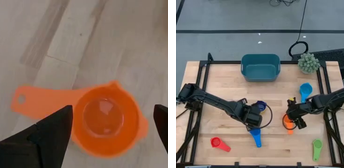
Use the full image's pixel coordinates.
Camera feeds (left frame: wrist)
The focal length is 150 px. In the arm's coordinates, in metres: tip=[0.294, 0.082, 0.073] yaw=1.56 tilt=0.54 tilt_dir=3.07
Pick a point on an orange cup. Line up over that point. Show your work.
Orange cup: pixel (107, 118)
Where the gripper would land: (104, 111)
Error right in the picture ~ 0.003 m
Error up in the picture ~ -0.009 m
Picture right, in the arm's axes = (cos(yaw), sin(yaw)) = (cos(1.56), sin(1.56)) = (0.011, 1.000)
Picture up, in the arm's axes = (-sin(yaw), cos(yaw)) = (-1.000, 0.011)
Move = error right * picture right + error up * picture up = 0.003 * (0.011, 1.000) + (-0.009) * (-1.000, 0.011) = (0.009, 0.003) m
New position = tip + move = (0.294, 0.082) + (0.009, 0.003) = (0.303, 0.085) m
Distance to move = sqrt(0.009**2 + 0.003**2) = 0.009 m
Lined up before moving (within 0.02 m)? 0.009 < 0.02, so yes
